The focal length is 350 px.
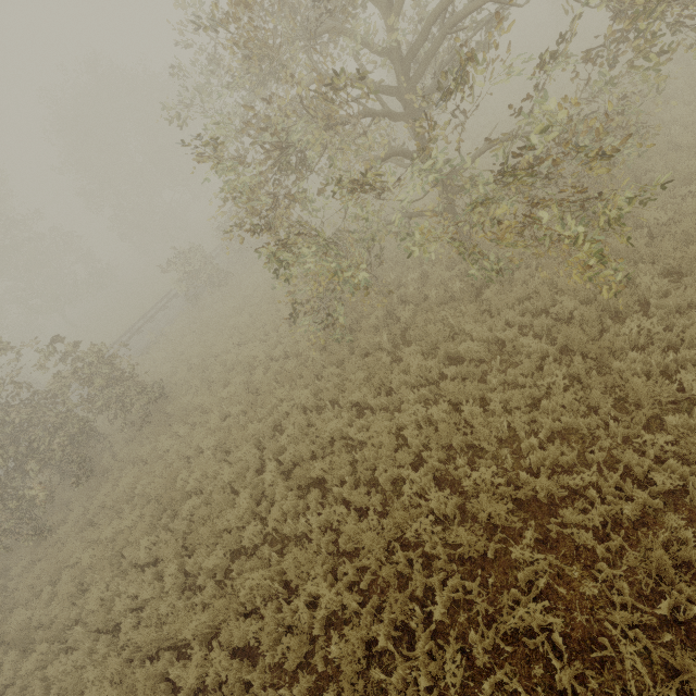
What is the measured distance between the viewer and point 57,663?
7766 mm

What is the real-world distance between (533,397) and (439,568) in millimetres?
3681

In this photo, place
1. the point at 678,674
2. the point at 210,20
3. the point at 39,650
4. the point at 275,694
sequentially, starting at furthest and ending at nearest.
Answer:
the point at 39,650 > the point at 275,694 > the point at 210,20 > the point at 678,674

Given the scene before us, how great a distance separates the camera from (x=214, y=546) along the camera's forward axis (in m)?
8.03

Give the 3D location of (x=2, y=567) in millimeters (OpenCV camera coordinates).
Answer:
(-11457, 7271, 11547)

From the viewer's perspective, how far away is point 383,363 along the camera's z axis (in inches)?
372

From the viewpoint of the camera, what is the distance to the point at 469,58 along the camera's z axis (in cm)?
496

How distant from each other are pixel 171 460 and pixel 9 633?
5.58 metres

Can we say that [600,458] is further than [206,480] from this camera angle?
No

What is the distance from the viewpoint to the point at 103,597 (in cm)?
866

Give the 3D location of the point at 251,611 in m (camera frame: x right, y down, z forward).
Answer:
(-1.91, 5.22, 6.89)

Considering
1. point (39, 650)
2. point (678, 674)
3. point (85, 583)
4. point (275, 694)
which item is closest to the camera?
point (678, 674)

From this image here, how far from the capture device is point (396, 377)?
856 cm

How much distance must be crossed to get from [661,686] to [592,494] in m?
2.12

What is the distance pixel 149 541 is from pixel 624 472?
34.5 ft

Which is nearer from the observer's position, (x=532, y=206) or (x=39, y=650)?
(x=532, y=206)

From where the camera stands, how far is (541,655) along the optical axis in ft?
15.1

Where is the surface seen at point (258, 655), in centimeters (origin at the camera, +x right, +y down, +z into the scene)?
(-162, 556, 629)

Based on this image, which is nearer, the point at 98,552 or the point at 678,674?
the point at 678,674

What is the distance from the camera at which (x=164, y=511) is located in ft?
33.1

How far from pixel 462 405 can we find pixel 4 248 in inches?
1298

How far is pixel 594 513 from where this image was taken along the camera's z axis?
16.1ft
